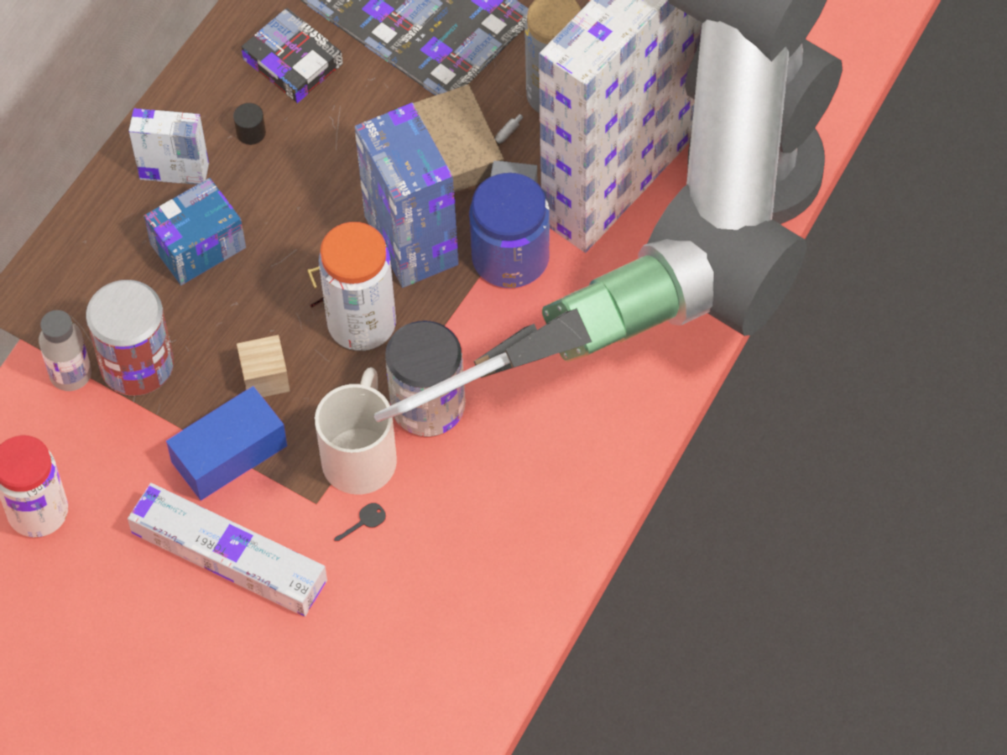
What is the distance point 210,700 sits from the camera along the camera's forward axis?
3039 mm

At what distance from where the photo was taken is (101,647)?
3.067 m

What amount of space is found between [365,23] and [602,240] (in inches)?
14.26

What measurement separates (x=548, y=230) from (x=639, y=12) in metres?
0.273

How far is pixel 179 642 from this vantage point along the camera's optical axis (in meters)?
3.068

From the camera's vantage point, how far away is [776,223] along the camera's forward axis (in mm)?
3001

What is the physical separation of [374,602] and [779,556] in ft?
3.820

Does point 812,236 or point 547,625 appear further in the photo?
point 812,236

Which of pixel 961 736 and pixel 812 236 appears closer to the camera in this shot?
pixel 961 736

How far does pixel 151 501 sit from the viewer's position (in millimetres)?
3102

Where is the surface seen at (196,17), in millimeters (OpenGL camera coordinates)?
(-405, 476, -4235)

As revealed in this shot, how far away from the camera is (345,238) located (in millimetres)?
3108

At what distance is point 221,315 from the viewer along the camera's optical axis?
10.626 feet

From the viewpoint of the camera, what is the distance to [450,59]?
3.371 m

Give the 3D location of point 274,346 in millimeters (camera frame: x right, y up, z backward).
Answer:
(-226, 30, -3172)

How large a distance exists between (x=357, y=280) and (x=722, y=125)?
395 mm

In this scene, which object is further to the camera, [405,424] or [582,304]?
[405,424]

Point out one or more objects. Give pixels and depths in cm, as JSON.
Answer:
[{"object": "mug", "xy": [356, 437], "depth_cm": 316.5}, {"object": "can", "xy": [130, 337], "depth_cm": 310.2}]
